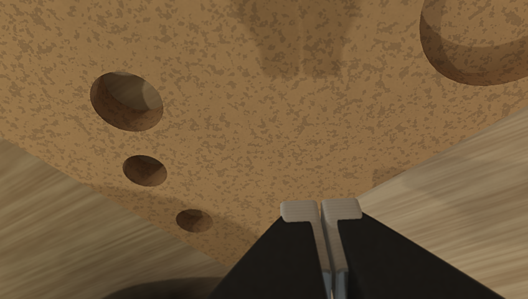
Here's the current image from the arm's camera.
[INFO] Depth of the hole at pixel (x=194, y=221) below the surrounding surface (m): 0.008 m
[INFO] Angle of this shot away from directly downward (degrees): 41°
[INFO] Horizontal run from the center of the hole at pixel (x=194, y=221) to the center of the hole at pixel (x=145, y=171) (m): 0.029 m
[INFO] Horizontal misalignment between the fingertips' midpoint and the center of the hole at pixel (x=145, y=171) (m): 0.055 m
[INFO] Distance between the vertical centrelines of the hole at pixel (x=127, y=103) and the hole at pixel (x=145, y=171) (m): 0.027 m
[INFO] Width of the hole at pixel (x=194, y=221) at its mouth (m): 0.014 m
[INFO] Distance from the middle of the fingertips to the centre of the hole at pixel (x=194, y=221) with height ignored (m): 0.054 m
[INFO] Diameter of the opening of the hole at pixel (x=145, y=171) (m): 0.015 m
